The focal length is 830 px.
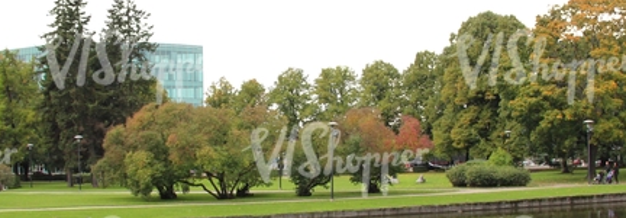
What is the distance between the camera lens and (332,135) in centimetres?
3979

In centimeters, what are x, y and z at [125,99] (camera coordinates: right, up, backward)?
(-1398, 70, -6169)

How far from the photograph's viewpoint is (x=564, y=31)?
170ft

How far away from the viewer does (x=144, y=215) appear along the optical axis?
32422 millimetres

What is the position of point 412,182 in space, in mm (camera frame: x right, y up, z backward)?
(6642, -4898, -55832)

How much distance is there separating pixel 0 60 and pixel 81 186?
14.9 meters

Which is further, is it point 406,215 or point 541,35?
point 541,35

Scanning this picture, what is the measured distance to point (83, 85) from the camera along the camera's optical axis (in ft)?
199

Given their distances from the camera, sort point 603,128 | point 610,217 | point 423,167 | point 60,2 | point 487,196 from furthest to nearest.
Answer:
point 423,167, point 60,2, point 603,128, point 487,196, point 610,217

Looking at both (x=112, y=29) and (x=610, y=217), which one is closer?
(x=610, y=217)

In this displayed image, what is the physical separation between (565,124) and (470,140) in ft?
44.9

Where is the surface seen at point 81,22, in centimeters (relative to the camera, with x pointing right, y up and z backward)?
(-1764, 658, -6309)

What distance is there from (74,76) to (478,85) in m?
30.1

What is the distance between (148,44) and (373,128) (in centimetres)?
2986

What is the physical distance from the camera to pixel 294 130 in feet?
146

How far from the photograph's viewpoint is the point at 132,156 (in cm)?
4164

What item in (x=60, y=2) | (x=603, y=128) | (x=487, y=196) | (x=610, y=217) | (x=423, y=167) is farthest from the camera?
(x=423, y=167)

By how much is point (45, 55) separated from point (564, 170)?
132ft

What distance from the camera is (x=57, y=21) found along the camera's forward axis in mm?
62502

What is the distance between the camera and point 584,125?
5166 cm

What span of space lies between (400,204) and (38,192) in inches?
1079

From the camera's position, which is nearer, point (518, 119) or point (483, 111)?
point (518, 119)

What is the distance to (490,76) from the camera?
5956 cm
